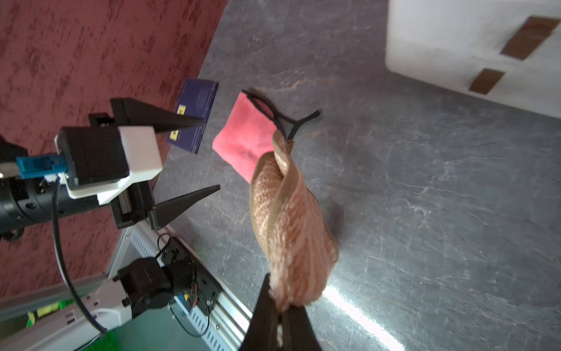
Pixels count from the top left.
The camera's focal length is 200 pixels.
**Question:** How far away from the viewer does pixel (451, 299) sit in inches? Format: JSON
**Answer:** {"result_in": 11}

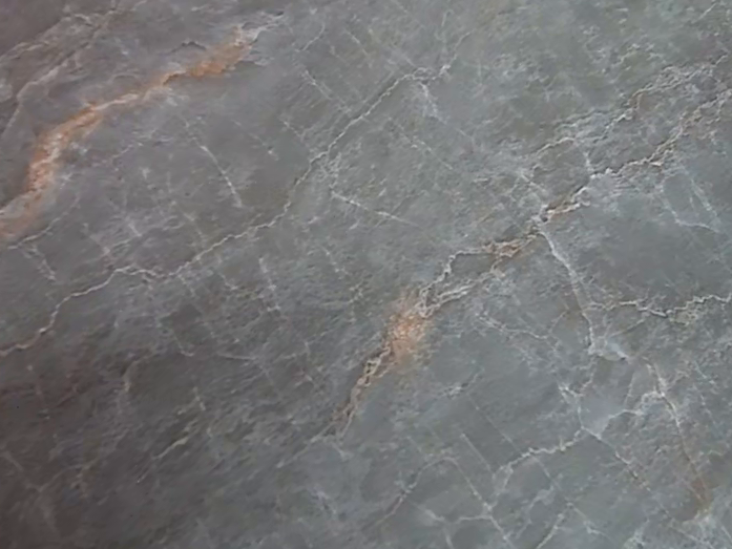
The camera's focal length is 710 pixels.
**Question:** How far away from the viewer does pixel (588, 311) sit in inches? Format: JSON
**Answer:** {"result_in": 9}

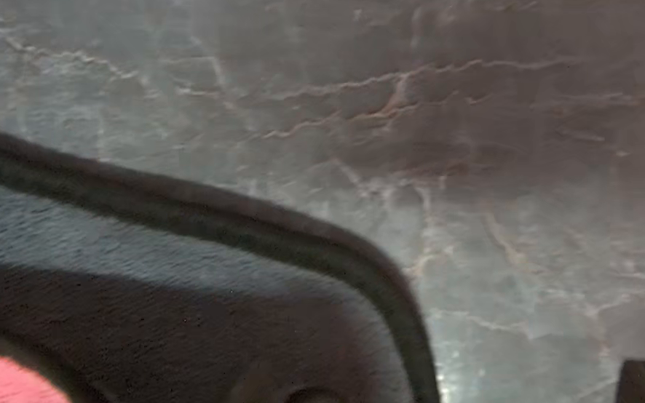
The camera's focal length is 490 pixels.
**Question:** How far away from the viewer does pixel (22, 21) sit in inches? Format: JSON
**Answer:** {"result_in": 6}

